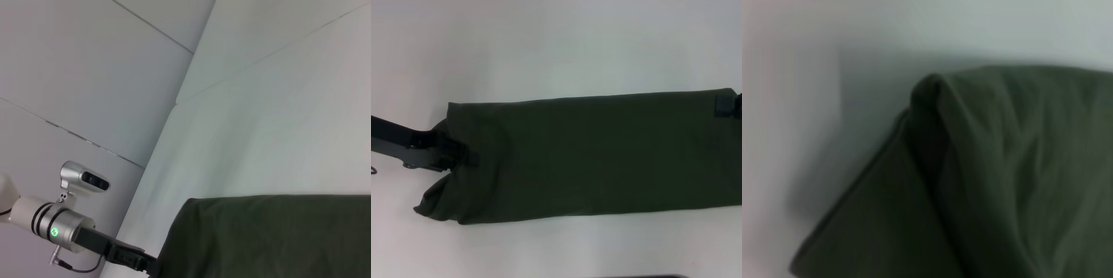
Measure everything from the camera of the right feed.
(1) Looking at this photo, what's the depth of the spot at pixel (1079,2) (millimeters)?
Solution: 310 millimeters.
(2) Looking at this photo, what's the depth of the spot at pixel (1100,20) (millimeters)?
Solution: 330 millimeters.
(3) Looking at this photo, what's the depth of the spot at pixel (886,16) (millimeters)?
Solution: 205 millimeters.
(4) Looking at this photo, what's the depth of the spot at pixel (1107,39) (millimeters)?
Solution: 335 millimeters.
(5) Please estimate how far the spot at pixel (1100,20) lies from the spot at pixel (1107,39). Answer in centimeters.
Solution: 1.5 centimeters.
